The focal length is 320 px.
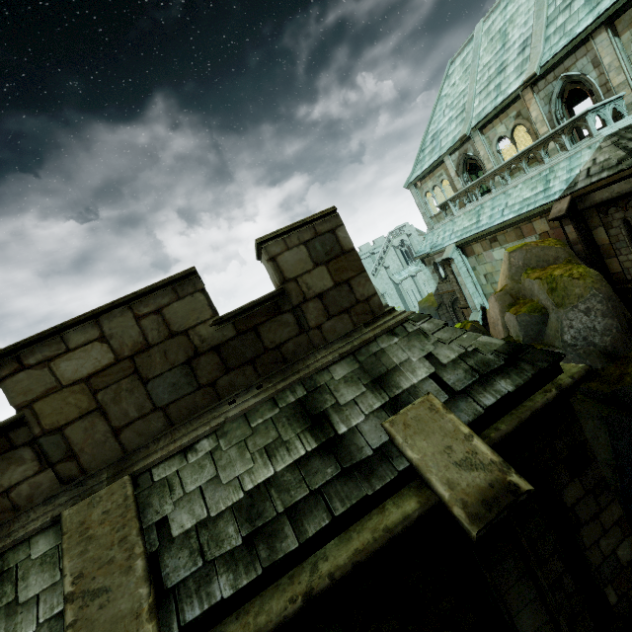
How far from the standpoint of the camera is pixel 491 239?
677 inches

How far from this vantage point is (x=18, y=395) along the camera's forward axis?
3.88 meters

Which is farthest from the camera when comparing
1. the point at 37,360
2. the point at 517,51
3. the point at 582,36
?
the point at 517,51

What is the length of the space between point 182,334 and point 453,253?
1849 centimetres

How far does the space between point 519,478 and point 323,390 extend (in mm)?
2401

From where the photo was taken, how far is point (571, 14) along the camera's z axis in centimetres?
1339

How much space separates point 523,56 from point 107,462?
22627mm

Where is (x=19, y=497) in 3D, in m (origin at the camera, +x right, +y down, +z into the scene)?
(-3.59, 2.19, 3.82)

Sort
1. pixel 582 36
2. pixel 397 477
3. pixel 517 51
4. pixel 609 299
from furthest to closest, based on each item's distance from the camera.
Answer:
pixel 517 51, pixel 582 36, pixel 609 299, pixel 397 477

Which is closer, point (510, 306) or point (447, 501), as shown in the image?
point (447, 501)

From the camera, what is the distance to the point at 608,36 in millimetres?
12078

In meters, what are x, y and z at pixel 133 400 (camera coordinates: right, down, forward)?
(-2.41, 1.12, 4.19)

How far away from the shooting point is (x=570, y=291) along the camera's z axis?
1123 centimetres

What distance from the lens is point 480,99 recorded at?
18281 mm

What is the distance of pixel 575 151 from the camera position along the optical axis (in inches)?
502

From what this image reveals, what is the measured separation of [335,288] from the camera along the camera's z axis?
4949mm

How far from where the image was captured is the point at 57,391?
3.99m

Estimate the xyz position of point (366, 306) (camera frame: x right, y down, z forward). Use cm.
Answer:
(81, -15, 506)

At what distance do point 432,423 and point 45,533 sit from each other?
4.70 meters

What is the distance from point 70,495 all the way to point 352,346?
407 centimetres

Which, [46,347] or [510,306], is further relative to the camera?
[510,306]

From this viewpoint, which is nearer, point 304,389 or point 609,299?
point 304,389

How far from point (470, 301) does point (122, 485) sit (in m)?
20.1
